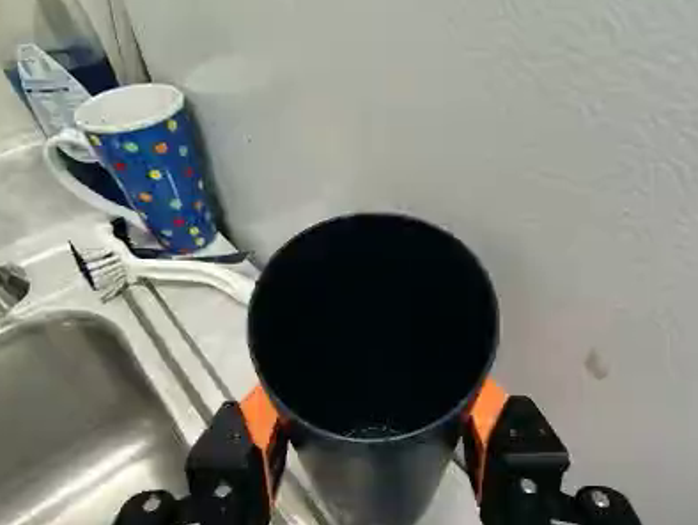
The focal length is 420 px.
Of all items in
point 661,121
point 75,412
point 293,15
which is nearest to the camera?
point 661,121

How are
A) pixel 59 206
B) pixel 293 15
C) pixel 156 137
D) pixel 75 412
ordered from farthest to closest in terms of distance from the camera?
pixel 59 206
pixel 75 412
pixel 156 137
pixel 293 15

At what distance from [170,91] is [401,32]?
307 mm

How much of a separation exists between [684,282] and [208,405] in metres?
0.311

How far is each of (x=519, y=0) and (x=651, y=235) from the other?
2.99 inches

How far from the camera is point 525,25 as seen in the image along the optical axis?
0.124 meters

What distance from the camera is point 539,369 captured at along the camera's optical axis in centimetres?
17.7

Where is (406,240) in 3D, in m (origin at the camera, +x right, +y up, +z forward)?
(0.022, 0.008, 0.164)

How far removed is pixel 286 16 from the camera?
22.0cm

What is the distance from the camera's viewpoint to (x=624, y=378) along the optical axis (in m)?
0.144

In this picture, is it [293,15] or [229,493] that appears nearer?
[229,493]

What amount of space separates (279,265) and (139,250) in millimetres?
336

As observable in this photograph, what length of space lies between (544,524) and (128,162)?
0.390 m

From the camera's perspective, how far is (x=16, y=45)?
15.12 inches

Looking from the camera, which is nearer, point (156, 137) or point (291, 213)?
point (291, 213)

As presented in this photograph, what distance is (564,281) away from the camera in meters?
0.149

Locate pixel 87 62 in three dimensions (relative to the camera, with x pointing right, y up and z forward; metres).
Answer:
(-0.232, 0.175, 0.404)

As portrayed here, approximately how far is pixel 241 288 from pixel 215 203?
0.139m

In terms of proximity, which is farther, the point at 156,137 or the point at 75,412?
the point at 75,412

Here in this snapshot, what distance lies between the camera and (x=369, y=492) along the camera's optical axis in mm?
137

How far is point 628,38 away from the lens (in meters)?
0.104

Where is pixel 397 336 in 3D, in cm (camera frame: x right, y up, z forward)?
(2.3, -3.5, 19.3)

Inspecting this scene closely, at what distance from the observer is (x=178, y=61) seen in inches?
14.71
